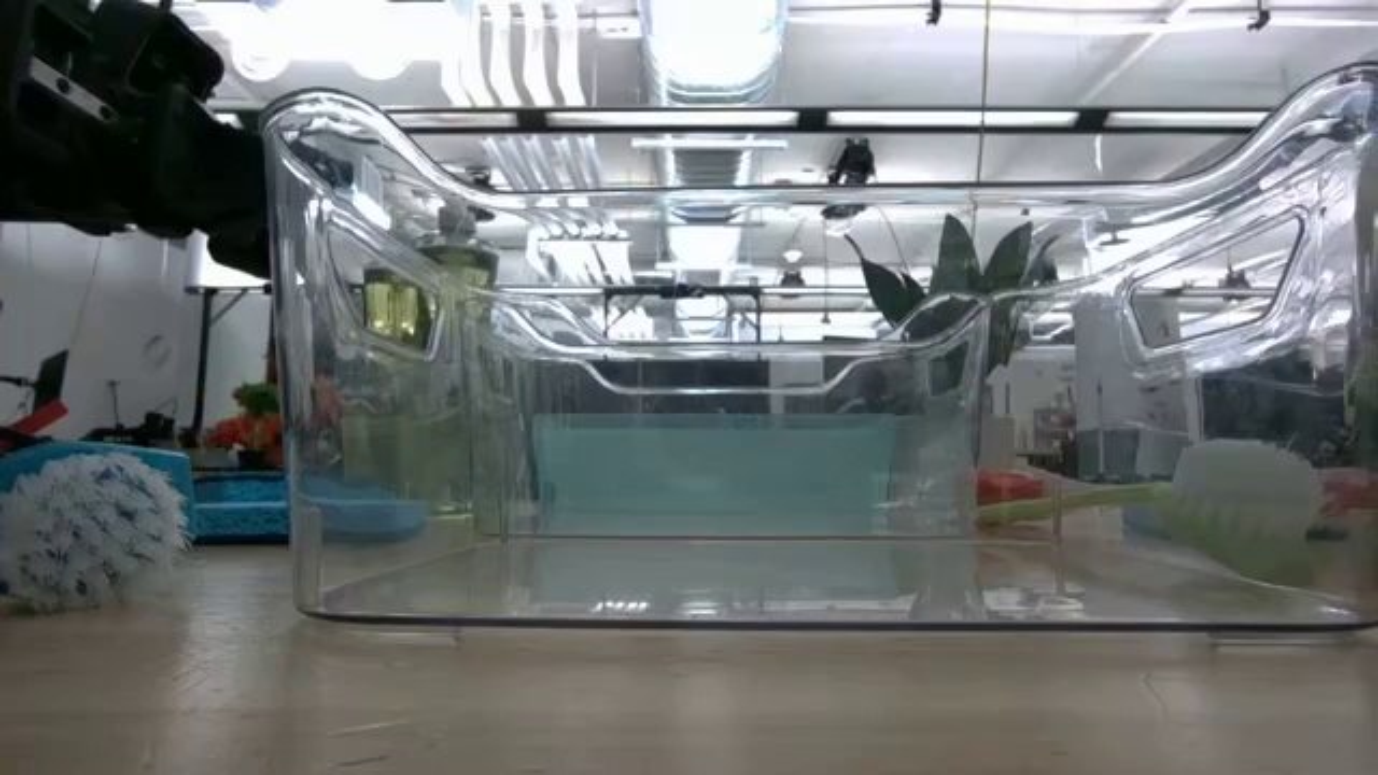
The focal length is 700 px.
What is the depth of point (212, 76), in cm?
39.1
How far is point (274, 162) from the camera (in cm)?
34.9
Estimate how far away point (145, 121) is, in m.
0.328
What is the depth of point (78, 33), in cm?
29.2
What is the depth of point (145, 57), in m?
0.352
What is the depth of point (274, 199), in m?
0.354
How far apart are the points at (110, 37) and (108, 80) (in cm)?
2.3
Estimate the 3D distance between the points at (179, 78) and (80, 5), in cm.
7.8
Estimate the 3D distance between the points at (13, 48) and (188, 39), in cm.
11.2
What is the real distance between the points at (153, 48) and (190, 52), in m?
0.021
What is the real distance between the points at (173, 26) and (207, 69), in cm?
2.9
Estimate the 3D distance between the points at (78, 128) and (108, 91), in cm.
4.0
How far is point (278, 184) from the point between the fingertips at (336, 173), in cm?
2.7
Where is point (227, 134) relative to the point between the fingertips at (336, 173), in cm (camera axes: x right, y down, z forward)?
-4.6, -1.4, -1.6
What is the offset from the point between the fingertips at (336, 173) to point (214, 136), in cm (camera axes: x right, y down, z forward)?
-5.2, -1.3, -1.6
